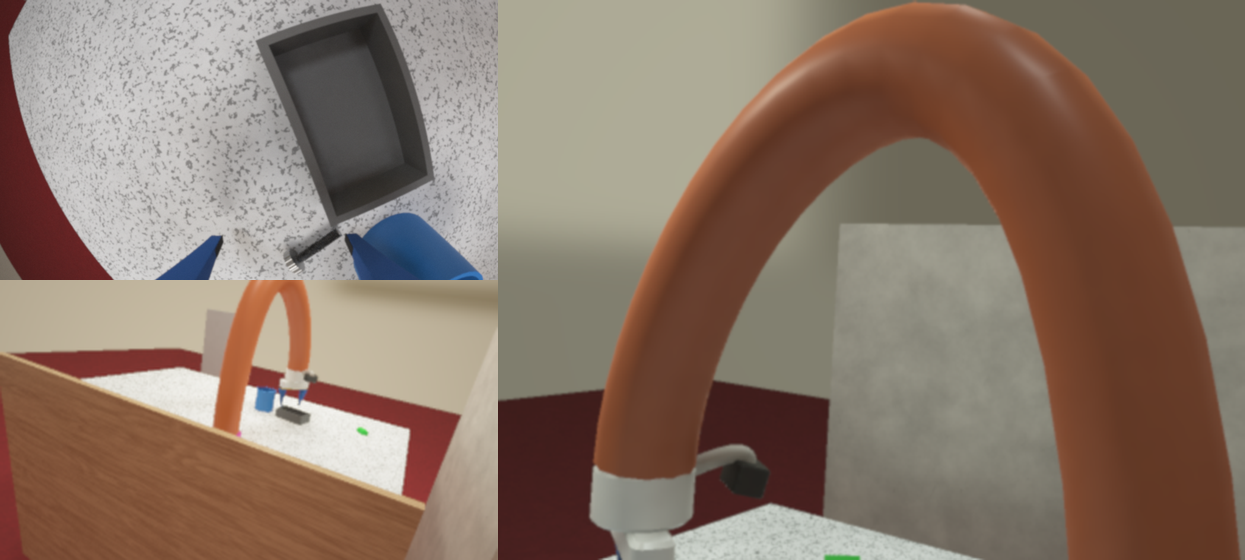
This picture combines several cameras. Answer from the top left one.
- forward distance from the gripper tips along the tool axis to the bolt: 1 cm
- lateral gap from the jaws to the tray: 4 cm to the right
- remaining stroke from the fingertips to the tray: 2 cm
